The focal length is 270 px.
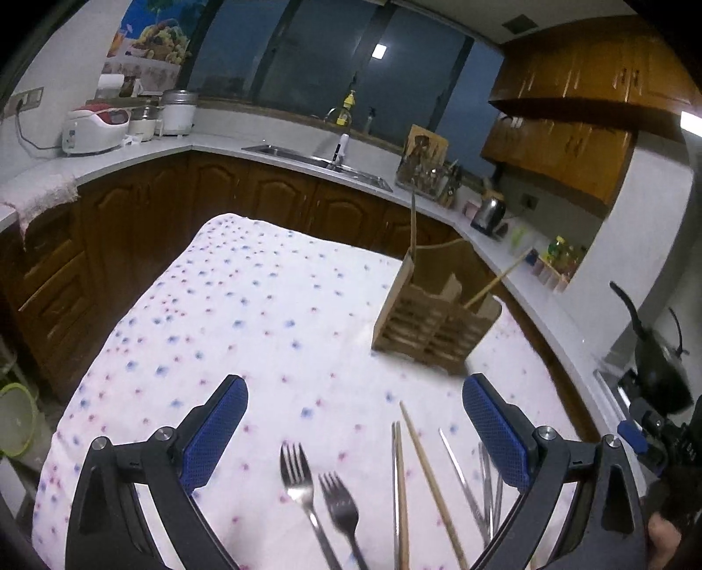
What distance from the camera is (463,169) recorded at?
178.9 cm

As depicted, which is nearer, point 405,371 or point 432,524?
point 432,524

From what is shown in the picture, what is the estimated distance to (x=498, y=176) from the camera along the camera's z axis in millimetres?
1807

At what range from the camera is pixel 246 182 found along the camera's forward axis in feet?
3.813

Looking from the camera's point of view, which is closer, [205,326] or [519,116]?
[205,326]

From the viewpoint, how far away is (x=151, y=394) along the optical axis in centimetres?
20.6

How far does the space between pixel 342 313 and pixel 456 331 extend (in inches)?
7.12

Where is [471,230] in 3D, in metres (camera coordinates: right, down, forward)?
(0.617, -0.365, 1.304)

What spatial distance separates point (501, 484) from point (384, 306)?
1.032 feet

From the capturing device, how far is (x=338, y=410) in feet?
0.939

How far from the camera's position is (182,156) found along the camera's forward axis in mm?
995

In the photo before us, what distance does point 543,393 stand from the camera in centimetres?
43.6

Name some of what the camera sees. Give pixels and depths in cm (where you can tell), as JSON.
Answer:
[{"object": "black pan", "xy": [658, 364]}, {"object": "wooden utensil holder", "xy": [432, 322], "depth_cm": 35.7}, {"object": "white counter", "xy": [228, 146], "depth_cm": 113.0}, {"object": "sink", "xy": [316, 162]}, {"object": "dish rack", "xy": [428, 171], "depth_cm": 151.6}, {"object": "spotted tablecloth", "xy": [246, 307], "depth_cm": 36.5}]

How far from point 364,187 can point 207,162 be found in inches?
31.70

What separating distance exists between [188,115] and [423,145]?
1.457 m

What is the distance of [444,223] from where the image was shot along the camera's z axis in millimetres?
1329

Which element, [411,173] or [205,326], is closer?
[205,326]

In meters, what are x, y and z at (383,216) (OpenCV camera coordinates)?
(0.143, -0.418, 1.304)
